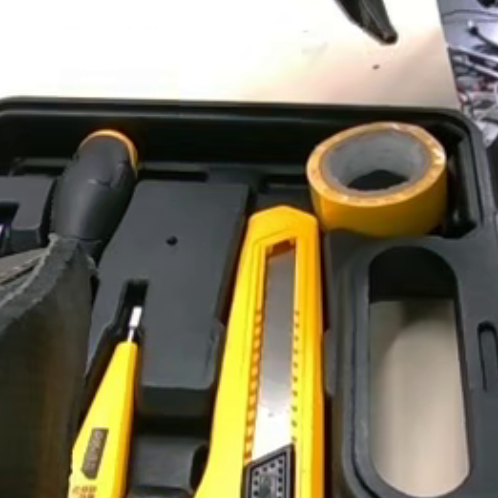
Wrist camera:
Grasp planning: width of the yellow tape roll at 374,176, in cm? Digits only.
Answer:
4.5
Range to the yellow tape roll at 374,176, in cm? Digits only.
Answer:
25.8
